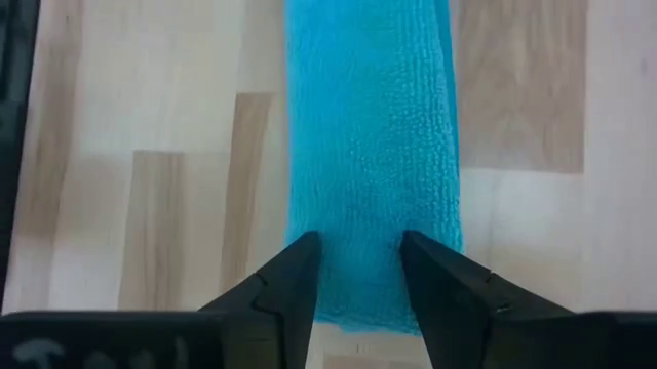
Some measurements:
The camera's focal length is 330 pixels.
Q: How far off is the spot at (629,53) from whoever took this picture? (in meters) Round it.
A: It's roughly 0.13 meters from the lens.
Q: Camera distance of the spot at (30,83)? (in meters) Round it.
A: Depth: 0.16 meters.
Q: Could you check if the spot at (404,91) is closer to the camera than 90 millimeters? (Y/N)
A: N
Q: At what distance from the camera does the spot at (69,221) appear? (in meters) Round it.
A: Close to 0.15 meters.
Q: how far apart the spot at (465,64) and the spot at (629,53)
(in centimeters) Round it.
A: Roughly 6 centimeters.
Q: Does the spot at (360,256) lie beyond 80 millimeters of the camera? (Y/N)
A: Y
